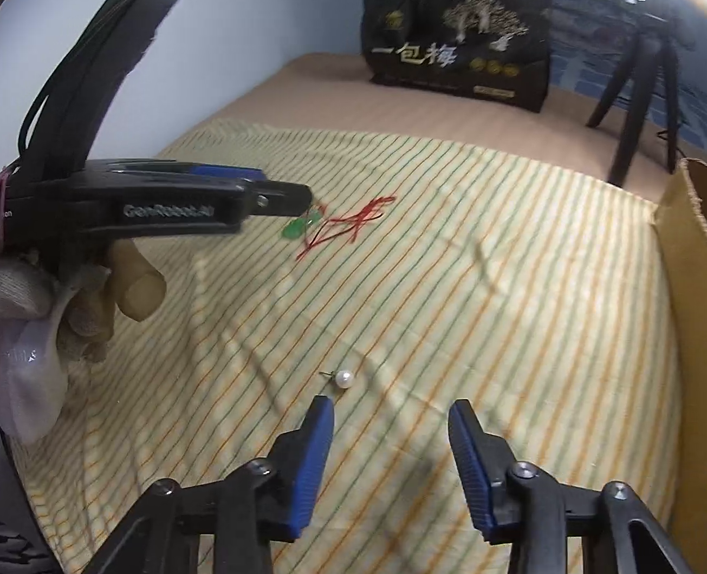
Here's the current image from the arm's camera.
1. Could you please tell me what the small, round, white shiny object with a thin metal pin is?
It appears to be a pearl stud earring.
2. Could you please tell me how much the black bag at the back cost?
Sorry, I can't tell its price.
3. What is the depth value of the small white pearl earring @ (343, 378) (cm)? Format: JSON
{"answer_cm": 15.0}
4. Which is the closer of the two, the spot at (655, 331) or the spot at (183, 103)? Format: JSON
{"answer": "spot at (655, 331)"}
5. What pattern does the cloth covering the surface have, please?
Thin coloured stripes.
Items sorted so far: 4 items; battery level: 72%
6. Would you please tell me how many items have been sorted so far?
4 items.
